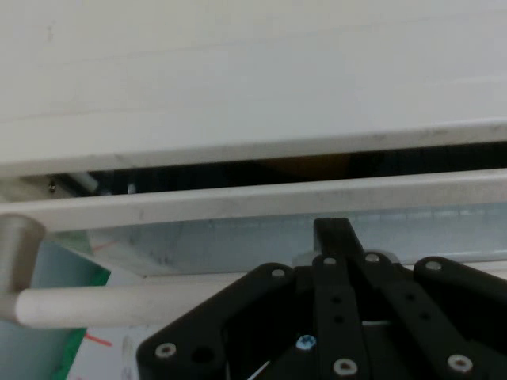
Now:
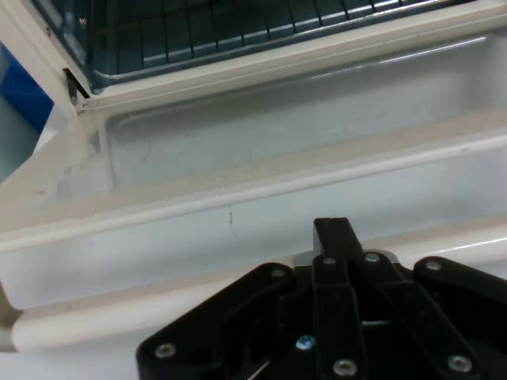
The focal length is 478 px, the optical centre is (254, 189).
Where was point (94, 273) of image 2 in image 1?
out of view
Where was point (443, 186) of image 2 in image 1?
out of view
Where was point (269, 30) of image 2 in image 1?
hidden
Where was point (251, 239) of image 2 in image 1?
out of view
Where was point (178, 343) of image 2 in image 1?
on the gripper
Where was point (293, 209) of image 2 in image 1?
out of view
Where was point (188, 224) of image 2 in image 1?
out of view
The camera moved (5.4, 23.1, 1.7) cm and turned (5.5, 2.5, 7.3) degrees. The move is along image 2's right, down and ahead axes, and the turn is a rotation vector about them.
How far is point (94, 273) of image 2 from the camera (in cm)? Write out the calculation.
Match in image 1: out of view, so can't triangulate
Depth: about 41.2 cm
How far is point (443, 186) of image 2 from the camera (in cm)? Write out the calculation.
Match in image 1: out of view, so can't triangulate
Depth: about 39.3 cm
